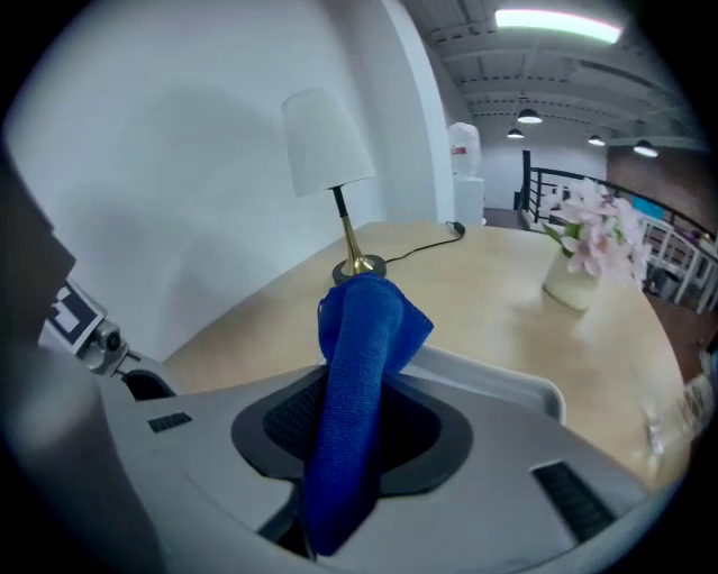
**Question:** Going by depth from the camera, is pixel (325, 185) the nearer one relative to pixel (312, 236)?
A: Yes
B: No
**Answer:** A

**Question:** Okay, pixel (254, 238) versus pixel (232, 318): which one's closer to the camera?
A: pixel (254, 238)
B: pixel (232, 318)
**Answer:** B

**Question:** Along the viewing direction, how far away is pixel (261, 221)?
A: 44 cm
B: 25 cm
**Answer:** A

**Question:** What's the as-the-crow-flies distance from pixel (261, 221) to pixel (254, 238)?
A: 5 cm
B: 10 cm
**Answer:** A

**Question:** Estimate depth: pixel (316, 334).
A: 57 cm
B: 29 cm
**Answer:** B

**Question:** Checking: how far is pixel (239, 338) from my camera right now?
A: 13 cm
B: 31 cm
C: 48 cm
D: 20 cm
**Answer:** B

